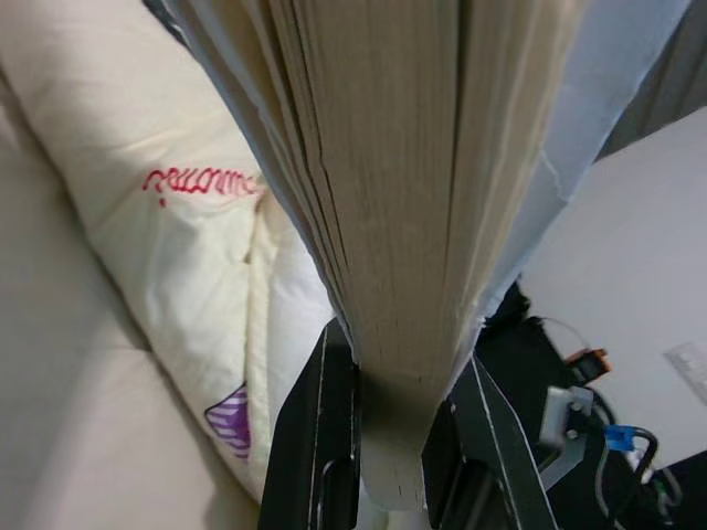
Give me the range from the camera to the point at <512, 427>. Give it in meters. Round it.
0.07
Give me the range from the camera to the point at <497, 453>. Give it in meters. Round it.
0.07
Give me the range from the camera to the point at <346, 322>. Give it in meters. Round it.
0.07
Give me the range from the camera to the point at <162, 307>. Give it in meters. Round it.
0.34
